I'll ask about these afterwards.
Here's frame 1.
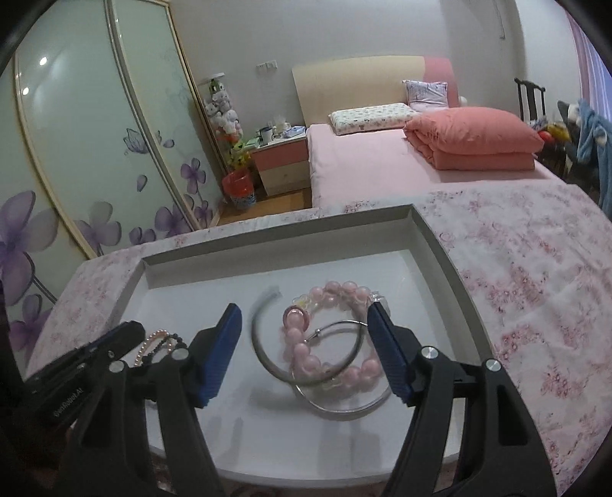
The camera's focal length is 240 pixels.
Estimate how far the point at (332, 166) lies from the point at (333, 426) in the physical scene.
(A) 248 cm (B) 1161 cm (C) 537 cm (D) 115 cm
(D) 115 cm
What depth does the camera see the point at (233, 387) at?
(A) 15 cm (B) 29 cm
(A) 15 cm
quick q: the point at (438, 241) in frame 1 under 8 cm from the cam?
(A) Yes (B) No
(B) No
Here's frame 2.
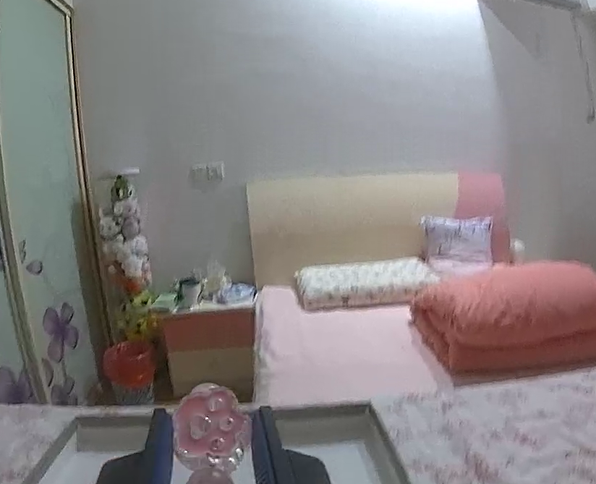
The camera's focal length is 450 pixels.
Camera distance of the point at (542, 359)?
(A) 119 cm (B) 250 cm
(A) 119 cm
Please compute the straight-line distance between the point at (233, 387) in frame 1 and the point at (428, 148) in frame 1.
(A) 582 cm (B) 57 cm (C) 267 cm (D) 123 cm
(D) 123 cm
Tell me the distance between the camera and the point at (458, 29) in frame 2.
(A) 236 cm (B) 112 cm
(A) 236 cm
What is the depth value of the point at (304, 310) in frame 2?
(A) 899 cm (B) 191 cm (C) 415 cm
(B) 191 cm
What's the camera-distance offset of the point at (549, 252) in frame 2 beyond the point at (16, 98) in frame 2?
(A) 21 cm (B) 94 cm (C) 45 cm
(B) 94 cm
